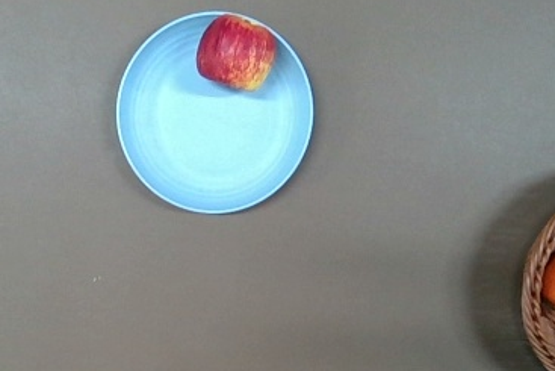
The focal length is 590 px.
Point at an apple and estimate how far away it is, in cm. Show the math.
Pixel: (239, 49)
Edge pixels: (202, 39), (271, 65)
Size in the image = √((271 - 202)² + (65 - 39)²) = 74 px
Actual size ≈ 6.8 cm
Depth = focal length × actual size / size in the image = 590 × 6.8 / 74 = 54.2 cm
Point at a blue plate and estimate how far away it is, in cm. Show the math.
Pixel: (212, 147)
Edge pixels: (123, 80), (306, 149)
Size in the image = √((306 - 123)² + (149 - 80)²) = 196 px
Actual size ≈ 19.8 cm
Depth = focal length × actual size / size in the image = 590 × 19.8 / 196 = 59.6 cm
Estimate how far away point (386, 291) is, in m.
0.647
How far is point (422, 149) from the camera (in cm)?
61.8
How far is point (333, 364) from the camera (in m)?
0.664
